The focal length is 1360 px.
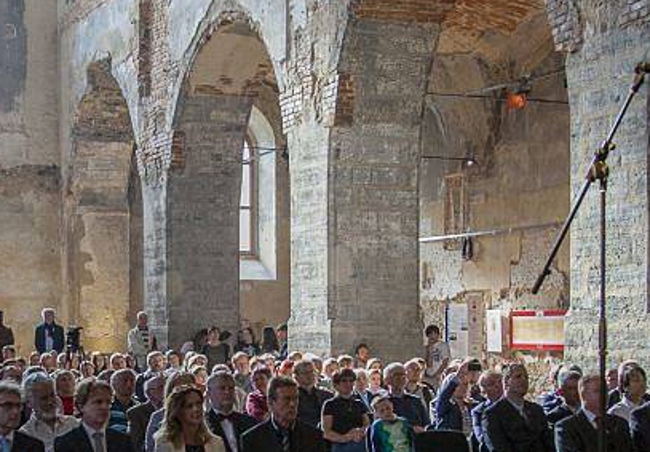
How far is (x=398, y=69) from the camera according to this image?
48.6ft

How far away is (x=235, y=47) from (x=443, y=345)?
5.76m

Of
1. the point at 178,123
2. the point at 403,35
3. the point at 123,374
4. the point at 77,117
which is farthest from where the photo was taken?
the point at 77,117

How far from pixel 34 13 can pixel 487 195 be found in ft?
29.4

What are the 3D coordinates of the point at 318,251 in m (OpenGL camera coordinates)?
(-0.07, -0.28, -15.03)

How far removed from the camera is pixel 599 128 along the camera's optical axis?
34.6 feet

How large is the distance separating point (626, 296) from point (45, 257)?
15.7 m

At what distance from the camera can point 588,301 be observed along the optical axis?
1066 centimetres

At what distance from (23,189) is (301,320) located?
10103 mm

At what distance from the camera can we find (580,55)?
426 inches

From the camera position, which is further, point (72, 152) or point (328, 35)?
point (72, 152)

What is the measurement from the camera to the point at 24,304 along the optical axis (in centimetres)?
2394

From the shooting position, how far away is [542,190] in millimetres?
19886

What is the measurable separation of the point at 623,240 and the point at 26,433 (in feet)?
16.5

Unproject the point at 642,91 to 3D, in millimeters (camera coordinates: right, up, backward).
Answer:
(2380, 1004, -10136)

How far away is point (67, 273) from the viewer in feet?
78.6

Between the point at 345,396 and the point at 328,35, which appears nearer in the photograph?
the point at 345,396

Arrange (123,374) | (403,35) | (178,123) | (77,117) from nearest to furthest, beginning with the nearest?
1. (123,374)
2. (403,35)
3. (178,123)
4. (77,117)

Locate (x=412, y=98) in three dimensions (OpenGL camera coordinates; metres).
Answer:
(0.97, 1.41, -14.98)

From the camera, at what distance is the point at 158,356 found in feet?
45.0

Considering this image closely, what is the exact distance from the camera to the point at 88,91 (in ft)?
75.0

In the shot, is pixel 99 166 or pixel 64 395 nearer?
pixel 64 395

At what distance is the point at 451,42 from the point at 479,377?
11.4 metres
